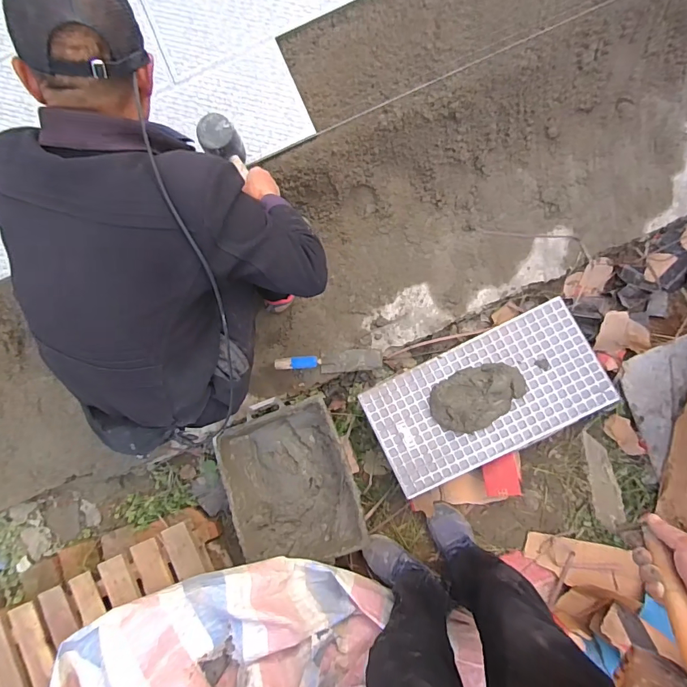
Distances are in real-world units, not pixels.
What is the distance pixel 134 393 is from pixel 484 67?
1123 mm

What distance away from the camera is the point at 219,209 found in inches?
25.89

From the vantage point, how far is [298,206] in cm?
117.9

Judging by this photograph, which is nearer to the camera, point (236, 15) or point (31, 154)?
point (31, 154)

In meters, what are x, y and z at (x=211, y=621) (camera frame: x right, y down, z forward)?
(-0.294, 0.619, 0.962)

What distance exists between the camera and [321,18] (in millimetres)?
1164

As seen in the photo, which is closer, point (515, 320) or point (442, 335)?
point (515, 320)

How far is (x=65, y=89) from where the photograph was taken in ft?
1.944

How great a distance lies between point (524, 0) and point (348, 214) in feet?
2.237

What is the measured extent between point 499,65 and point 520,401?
858 millimetres

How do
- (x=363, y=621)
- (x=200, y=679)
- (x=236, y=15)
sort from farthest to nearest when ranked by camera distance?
(x=236, y=15) > (x=363, y=621) > (x=200, y=679)

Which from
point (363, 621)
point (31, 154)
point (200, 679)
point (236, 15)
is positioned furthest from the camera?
point (236, 15)

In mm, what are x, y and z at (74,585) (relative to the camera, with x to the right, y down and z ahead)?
(-720, 647, 1157)

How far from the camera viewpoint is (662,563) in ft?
1.748

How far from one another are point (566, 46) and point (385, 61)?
463 millimetres

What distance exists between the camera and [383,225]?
4.015ft

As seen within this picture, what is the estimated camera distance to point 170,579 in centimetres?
112.9

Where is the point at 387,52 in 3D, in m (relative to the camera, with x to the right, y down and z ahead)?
(0.116, -0.759, 1.129)

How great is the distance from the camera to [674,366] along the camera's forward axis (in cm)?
114.7

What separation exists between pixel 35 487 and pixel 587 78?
1.886m

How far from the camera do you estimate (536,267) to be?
3.981 feet

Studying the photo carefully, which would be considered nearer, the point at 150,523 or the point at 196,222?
the point at 196,222

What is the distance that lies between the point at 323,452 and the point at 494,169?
928mm
